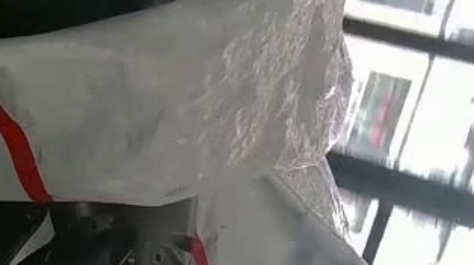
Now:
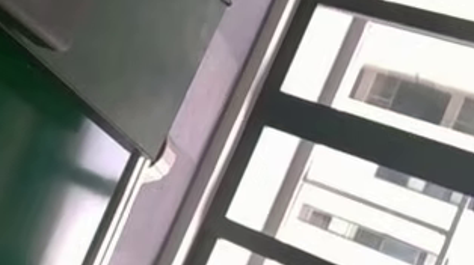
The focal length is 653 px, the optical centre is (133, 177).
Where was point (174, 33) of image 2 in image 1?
out of view
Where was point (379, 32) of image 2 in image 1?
out of view
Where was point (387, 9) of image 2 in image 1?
out of view
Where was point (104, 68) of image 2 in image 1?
out of view
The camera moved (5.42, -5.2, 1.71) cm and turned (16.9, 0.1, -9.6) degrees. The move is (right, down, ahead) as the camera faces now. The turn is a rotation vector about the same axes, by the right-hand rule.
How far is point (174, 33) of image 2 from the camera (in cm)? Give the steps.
Match in image 1: out of view, so can't triangulate
Depth ≈ 65.0 cm
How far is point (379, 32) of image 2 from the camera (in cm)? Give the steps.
Match in image 1: out of view, so can't triangulate
Depth ≈ 315.8 cm
